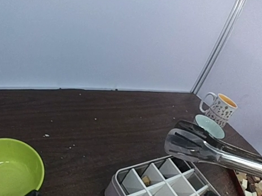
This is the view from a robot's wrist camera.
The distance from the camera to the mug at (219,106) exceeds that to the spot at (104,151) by 9 inches.
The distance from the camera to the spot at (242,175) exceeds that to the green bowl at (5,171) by 8 inches.
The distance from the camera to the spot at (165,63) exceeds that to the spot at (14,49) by 13 inches.
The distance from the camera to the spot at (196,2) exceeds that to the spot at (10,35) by 10 inches.
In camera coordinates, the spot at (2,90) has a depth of 16 inches.
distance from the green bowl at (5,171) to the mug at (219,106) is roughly 25 inches
